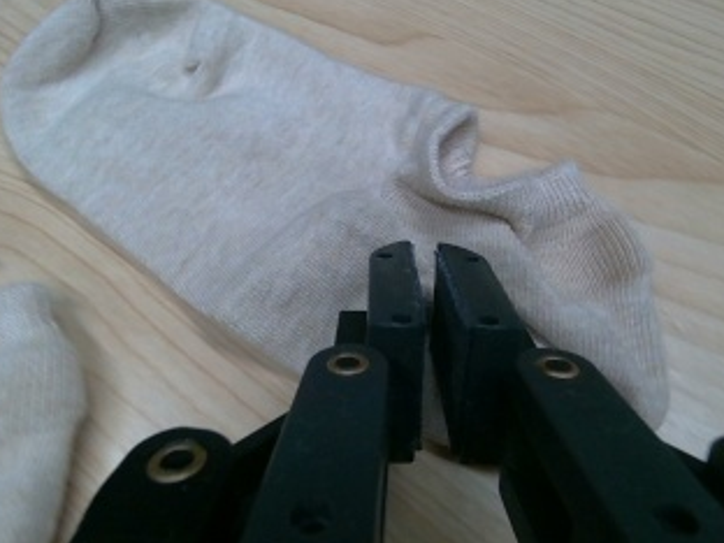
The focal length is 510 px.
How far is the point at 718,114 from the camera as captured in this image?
0.141m

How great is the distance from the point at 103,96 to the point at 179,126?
0.025 metres

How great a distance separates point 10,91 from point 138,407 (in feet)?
0.330

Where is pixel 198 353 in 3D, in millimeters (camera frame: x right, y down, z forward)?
(-35, 18, 111)

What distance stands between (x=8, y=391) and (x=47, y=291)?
26mm

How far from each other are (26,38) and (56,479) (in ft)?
0.412

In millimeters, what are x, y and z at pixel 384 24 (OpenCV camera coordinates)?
(7, -78, 157)

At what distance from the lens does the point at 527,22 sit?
6.23 inches

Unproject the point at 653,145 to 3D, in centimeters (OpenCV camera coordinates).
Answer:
(8.1, -3.5, 13.6)

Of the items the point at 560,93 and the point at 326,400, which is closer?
the point at 326,400

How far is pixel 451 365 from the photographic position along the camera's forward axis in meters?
0.080

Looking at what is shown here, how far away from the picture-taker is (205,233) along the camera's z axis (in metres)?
0.105

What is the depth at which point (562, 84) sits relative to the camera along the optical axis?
146 millimetres

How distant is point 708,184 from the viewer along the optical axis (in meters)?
0.130

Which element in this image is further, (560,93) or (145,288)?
(560,93)

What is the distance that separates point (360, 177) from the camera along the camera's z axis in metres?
0.115

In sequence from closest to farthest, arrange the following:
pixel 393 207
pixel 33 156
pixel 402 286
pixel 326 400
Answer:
pixel 326 400, pixel 402 286, pixel 393 207, pixel 33 156

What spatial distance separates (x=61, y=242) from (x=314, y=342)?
0.072 m

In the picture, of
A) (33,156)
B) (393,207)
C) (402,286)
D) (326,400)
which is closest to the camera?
(326,400)

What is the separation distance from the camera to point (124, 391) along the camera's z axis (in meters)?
0.108

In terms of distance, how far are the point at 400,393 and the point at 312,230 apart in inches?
1.59

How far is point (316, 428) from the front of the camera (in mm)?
59
